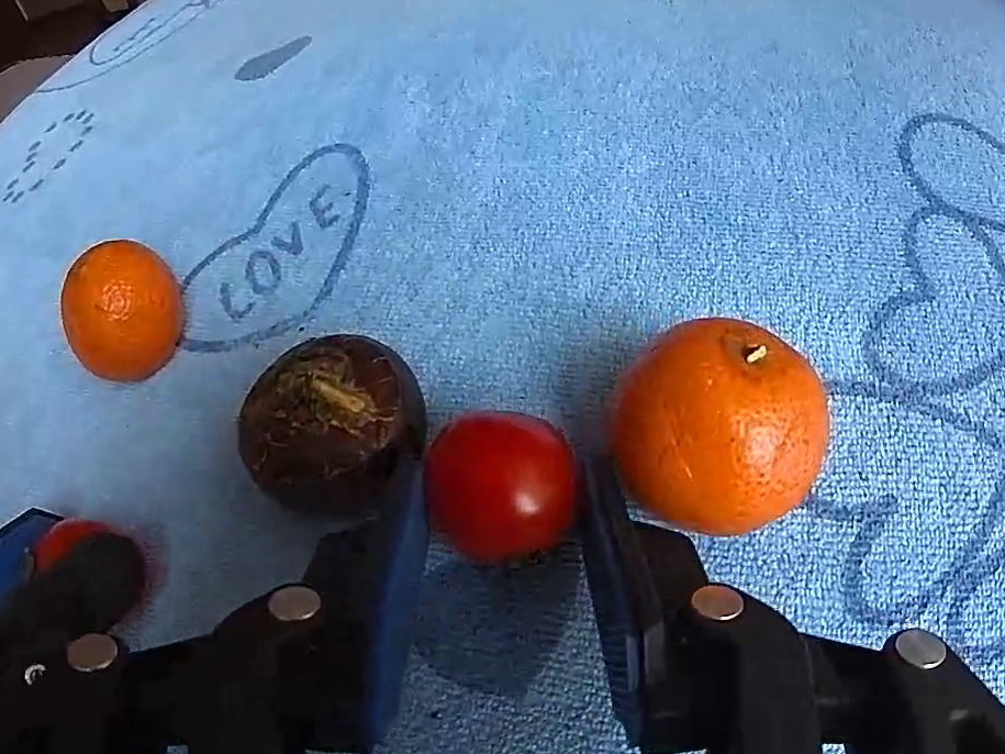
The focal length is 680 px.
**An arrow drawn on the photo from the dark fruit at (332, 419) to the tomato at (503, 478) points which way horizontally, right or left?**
right

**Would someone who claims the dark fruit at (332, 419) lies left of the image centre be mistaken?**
no

